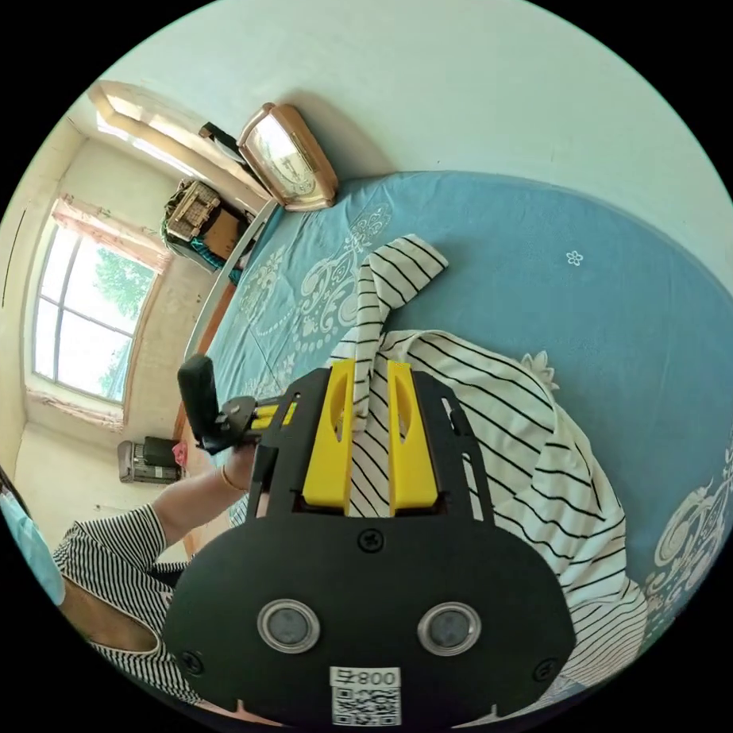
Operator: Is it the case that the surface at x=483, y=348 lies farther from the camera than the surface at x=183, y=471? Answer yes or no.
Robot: No
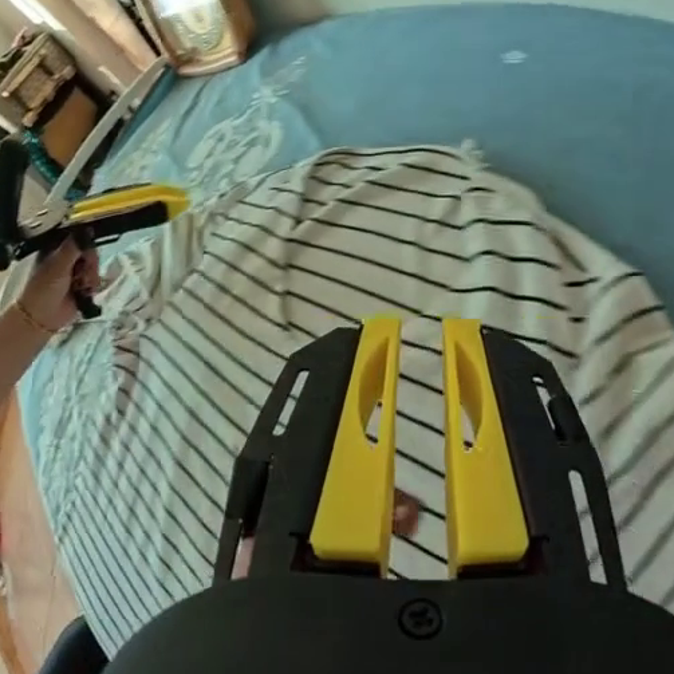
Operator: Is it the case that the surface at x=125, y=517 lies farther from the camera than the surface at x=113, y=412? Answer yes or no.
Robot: No
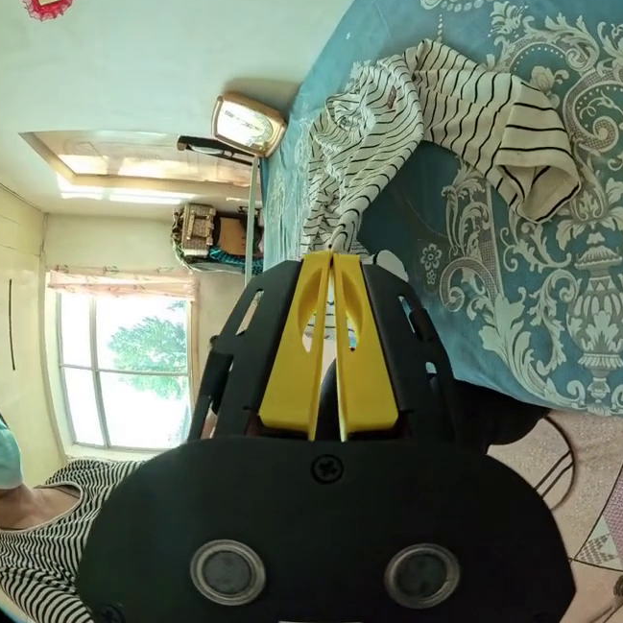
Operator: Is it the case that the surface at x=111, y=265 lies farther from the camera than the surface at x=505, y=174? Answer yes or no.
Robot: Yes
